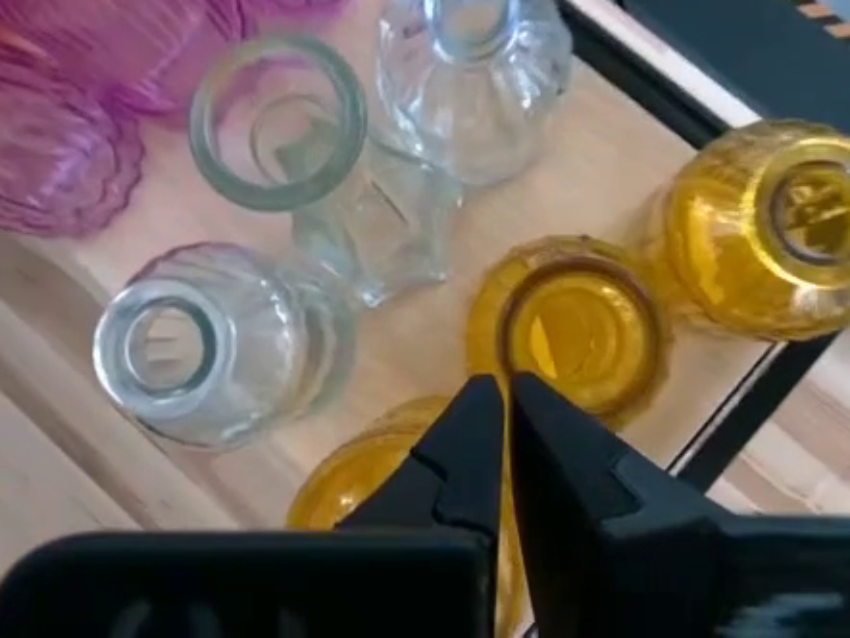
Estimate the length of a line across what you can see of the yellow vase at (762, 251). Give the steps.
Actual size ~ 5.6 cm
Endpoints: (728, 328), (820, 126)
Size in the image = sqrt((820 - 728)**2 + (328 - 126)**2) = 222 px
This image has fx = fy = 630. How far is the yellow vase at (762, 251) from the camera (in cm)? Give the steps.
Depth = focal length * actual size / size in the image = 630 * 5.6 / 222 = 15.9 cm
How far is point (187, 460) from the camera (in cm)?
39.7
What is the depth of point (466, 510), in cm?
6.0
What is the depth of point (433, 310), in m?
0.25
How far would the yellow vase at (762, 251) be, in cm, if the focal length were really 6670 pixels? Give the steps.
Depth = focal length * actual size / size in the image = 6670 * 5.6 / 222 = 168.3 cm
